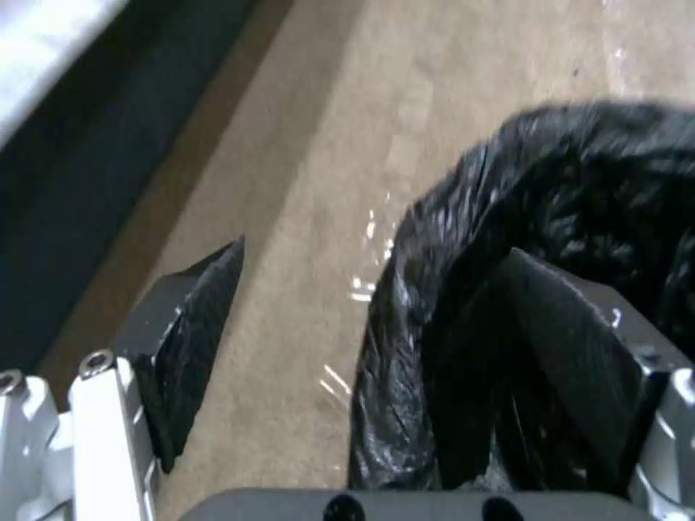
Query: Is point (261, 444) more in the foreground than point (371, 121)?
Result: yes
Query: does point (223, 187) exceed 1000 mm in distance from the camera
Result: no
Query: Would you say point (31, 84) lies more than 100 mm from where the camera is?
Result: yes
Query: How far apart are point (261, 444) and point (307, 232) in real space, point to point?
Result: 220 mm
